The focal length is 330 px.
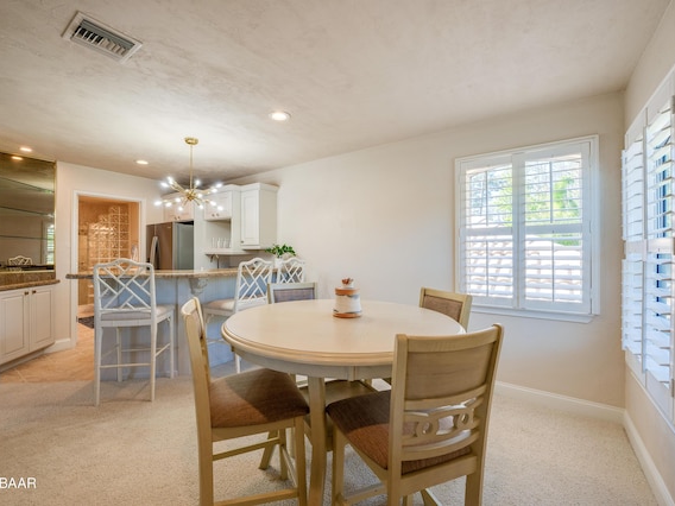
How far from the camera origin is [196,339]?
1.22 meters

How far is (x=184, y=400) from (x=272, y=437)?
3.59 feet

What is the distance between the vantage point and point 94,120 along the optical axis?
8.69ft

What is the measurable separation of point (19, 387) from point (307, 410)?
301 centimetres

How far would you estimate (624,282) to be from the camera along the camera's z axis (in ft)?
7.00

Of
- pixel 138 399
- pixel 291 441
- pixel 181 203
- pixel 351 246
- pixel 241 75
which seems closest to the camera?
pixel 291 441

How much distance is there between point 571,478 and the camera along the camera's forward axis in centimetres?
177

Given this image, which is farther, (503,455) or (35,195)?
(35,195)

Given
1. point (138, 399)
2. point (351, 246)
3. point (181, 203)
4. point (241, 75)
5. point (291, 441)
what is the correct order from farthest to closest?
point (181, 203), point (351, 246), point (138, 399), point (241, 75), point (291, 441)

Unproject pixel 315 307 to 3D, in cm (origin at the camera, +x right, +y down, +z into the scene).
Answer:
(-15, 34, 206)

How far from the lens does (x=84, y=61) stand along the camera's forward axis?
72.8 inches

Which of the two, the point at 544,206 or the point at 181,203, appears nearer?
the point at 544,206

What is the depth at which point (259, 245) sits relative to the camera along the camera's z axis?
427 centimetres

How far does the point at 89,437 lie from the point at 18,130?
111 inches

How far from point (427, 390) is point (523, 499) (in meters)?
1.16

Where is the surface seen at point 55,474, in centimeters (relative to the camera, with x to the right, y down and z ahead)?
(-148, 116, 163)

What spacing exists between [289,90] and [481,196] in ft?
5.95

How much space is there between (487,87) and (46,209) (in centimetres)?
482

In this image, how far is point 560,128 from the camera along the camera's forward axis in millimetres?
2567

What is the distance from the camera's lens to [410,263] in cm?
326

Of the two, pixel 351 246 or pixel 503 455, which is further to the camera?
pixel 351 246

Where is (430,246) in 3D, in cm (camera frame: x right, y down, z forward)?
(87, -6, 314)

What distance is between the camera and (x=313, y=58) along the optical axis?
1912 millimetres
